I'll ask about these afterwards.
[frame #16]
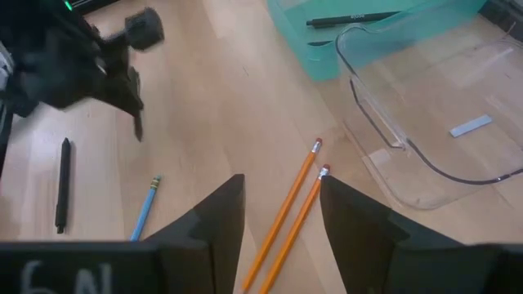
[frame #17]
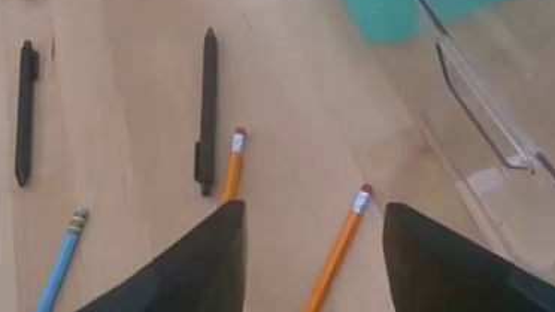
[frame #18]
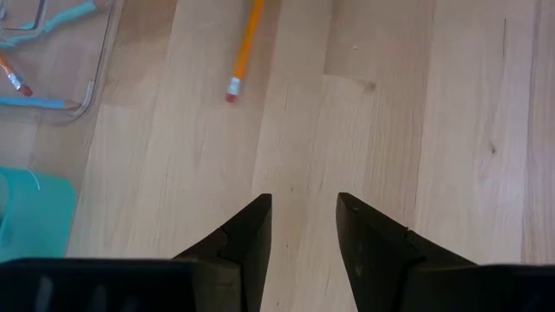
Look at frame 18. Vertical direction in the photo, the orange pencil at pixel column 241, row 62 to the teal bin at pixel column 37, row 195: down.
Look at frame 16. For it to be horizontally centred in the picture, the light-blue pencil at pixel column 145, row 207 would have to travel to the right.
